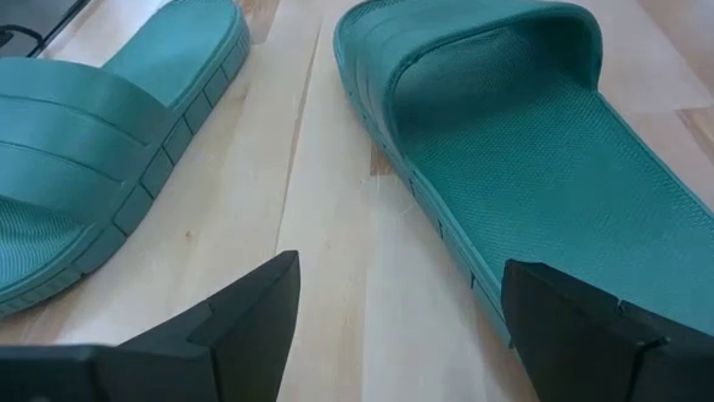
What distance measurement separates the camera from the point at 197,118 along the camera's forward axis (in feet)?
0.819

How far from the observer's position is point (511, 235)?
148mm

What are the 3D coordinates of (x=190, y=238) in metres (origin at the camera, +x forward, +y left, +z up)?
(0.202, 0.085, -0.019)

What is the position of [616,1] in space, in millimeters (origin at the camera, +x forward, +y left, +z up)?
(260, -175, 134)

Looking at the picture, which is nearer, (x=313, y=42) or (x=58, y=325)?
(x=58, y=325)

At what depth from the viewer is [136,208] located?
0.692ft

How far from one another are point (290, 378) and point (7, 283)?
0.452ft

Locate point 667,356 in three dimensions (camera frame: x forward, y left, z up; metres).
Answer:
(0.054, -0.043, -0.022)

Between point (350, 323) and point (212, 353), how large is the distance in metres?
0.108

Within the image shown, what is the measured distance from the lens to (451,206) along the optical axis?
6.27 inches

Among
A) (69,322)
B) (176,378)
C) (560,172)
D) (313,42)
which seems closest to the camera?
(176,378)

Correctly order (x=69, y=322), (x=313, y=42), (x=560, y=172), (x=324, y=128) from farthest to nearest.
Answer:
(x=313, y=42) > (x=324, y=128) > (x=69, y=322) > (x=560, y=172)

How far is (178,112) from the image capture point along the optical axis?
23.2 centimetres

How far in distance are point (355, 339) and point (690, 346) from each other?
11.5 cm

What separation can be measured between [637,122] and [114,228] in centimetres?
27.0

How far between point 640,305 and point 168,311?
18.5 cm

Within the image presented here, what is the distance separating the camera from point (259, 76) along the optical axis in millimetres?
280

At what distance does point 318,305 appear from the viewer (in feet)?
0.551

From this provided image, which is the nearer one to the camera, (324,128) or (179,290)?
(179,290)

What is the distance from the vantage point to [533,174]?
0.527ft

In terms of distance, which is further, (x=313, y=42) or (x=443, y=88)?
(x=313, y=42)

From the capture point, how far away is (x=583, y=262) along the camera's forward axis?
5.39 inches

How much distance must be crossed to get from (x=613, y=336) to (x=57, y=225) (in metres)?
0.227
